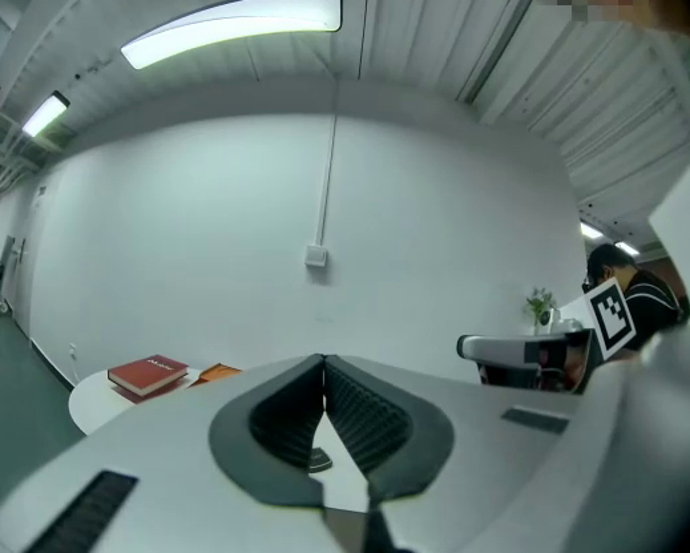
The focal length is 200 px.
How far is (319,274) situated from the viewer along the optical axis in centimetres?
86.9

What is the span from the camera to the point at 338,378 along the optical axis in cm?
10.1

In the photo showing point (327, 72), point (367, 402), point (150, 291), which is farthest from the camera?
point (327, 72)

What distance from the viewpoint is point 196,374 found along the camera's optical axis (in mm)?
679

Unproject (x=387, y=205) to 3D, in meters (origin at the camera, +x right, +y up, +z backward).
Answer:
(0.209, 0.338, -0.927)

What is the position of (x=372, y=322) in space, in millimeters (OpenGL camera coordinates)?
(122, -199, -868)

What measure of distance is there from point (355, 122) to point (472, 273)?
1.022 metres

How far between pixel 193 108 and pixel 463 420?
186.8 cm

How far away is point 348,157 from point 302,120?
0.386 metres

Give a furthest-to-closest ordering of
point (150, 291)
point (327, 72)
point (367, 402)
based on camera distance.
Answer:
point (327, 72), point (150, 291), point (367, 402)

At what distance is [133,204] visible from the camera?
0.807 meters

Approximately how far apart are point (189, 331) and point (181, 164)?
0.990 meters

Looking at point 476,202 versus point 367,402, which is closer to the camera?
point 367,402

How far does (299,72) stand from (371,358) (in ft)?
5.869

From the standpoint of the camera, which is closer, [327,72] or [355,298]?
[355,298]

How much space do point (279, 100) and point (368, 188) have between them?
85.0cm

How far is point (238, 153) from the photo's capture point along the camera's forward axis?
89.3 cm

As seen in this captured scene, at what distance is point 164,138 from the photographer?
863 mm

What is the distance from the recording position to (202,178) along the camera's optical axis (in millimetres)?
862

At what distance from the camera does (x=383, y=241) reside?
90.7 cm

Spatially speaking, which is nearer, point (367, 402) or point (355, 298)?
point (367, 402)

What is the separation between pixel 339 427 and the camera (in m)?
0.097

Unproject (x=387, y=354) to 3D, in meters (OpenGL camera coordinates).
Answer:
(0.189, -0.340, -0.860)
